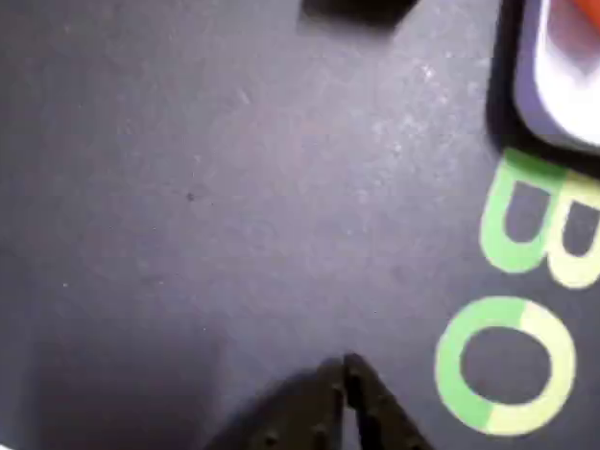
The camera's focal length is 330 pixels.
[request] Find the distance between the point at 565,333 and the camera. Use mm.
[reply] ~106 millimeters
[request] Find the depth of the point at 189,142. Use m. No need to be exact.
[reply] ~0.10 meters
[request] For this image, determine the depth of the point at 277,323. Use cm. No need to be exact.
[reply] ~10 centimeters
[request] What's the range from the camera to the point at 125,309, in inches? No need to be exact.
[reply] ~4 inches
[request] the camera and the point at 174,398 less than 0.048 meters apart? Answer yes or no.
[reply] no
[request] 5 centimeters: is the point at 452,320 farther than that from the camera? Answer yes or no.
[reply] yes
